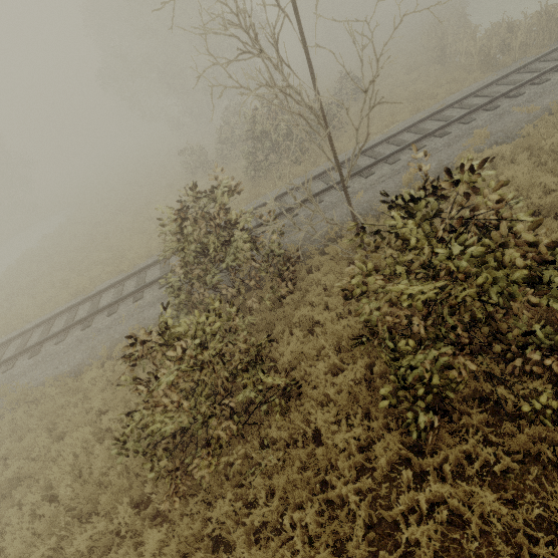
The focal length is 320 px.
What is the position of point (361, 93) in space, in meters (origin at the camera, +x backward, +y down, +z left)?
(-21.12, -12.23, -5.51)

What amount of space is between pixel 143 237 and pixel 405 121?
13975 mm

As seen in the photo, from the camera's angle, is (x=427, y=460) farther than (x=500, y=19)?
No

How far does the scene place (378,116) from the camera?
55.9 ft

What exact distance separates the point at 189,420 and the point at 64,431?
19.6ft

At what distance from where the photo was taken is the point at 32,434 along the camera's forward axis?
850 centimetres

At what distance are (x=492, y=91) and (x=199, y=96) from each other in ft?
100

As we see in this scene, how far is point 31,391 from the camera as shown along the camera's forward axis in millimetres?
9992

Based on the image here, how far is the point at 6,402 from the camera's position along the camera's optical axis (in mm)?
10011

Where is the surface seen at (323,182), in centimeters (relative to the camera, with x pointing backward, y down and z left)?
(-1249, -378, -177)

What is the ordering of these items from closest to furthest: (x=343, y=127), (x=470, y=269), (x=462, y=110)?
(x=470, y=269) → (x=462, y=110) → (x=343, y=127)

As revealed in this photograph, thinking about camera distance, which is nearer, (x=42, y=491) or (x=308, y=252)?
(x=42, y=491)

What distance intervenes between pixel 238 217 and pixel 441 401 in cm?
626

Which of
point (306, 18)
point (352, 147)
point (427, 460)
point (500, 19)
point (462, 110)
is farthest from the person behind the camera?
point (306, 18)

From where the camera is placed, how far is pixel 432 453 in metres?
4.83

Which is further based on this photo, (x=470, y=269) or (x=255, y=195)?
(x=255, y=195)

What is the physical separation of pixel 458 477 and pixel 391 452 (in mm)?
929

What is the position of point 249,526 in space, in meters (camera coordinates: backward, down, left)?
(-4.91, 3.79, 0.44)

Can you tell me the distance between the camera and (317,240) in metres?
10.1

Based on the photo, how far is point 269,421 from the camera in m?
6.17

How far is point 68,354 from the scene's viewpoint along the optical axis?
10.7 m

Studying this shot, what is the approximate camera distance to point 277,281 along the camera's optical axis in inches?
353
